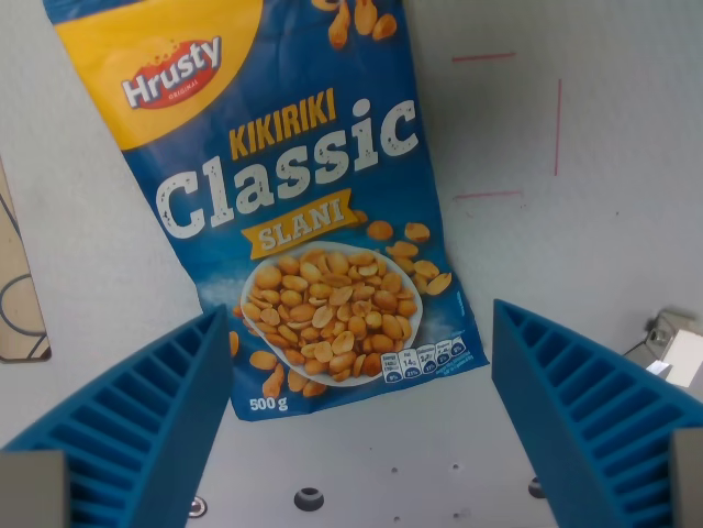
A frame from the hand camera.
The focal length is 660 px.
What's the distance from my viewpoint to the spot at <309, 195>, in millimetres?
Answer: Approx. 249 millimetres.
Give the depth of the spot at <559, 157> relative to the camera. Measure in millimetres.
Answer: Approx. 267 millimetres.
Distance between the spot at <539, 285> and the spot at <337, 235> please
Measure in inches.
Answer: Approx. 3.8 inches.
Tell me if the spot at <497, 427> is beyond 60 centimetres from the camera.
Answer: No.
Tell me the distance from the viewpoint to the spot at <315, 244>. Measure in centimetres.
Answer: Approx. 25.7 centimetres.
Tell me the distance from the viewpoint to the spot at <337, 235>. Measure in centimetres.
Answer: Approx. 25.4 centimetres.
